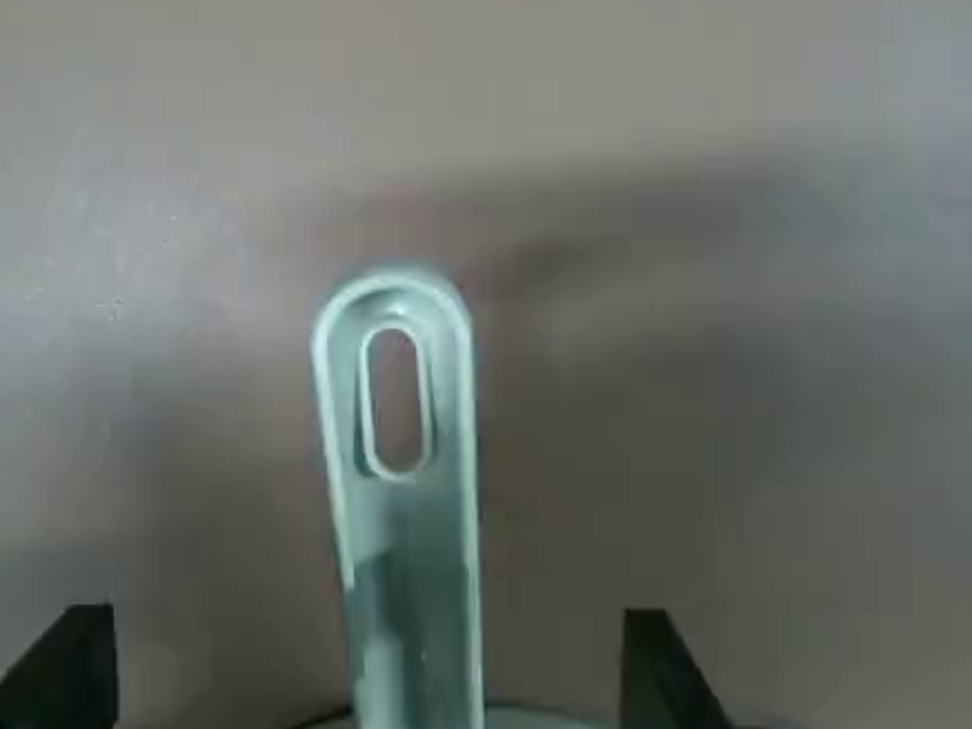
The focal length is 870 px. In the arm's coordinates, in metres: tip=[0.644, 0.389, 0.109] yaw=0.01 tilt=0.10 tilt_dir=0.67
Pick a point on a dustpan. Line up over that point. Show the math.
Dustpan: at (410, 530)
Going straight down, the gripper lands at: (373, 557)
Gap right in the picture: about 0.008 m
Gap up in the picture: about 0.006 m
Picture right, in the arm's axes = (cos(yaw), sin(yaw)) = (cos(0.01), sin(0.01)) = (1.000, 0.010)
Picture up, in the arm's axes = (-sin(yaw), cos(yaw)) = (-0.010, 1.000)
Move = gap right * picture right + gap up * picture up = 0.008 * (1.000, 0.010) + 0.006 * (-0.010, 1.000) = (0.008, 0.006) m
Target = tip + move = (0.644, 0.389) + (0.008, 0.006) = (0.652, 0.395) m
Distance to move = sqrt(0.008^2 + 0.006^2) = 0.010 m
Lined up already (within 0.02 m)? 0.010 < 0.02, so yes
